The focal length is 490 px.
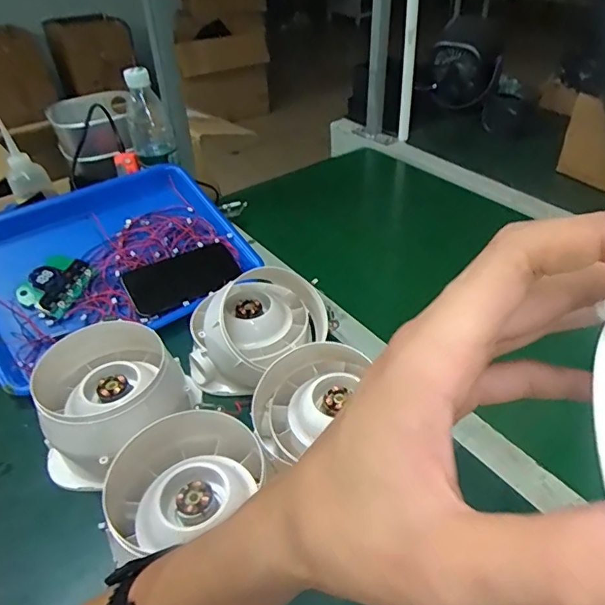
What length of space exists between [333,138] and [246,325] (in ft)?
2.53

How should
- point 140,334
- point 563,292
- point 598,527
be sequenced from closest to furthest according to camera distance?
point 598,527, point 563,292, point 140,334

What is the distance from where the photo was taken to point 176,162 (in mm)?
770

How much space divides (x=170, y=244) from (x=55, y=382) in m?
0.26

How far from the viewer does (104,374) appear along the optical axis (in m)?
0.47

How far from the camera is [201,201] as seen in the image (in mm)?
739

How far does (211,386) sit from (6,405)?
21.7 centimetres

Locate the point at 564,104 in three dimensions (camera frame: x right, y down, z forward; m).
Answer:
(0.509, -0.385, 0.935)

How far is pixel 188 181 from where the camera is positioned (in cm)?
74.6

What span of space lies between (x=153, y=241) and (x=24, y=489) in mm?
344

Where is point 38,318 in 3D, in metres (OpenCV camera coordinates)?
(-0.314, 0.020, 0.594)

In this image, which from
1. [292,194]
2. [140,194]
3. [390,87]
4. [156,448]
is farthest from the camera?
[390,87]

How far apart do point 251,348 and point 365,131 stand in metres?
0.71

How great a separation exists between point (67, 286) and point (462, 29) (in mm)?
945

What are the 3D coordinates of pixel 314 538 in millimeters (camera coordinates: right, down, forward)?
(4, 71, 146)

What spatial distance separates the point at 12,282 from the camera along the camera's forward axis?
617 millimetres

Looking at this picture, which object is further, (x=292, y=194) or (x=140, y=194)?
(x=292, y=194)

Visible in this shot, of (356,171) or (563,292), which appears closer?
(563,292)

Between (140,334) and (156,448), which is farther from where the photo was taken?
(140,334)

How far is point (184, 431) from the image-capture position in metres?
0.42

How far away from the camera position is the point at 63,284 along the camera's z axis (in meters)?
0.62

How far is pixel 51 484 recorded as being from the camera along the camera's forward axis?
17.82 inches

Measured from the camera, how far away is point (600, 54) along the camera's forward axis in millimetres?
751
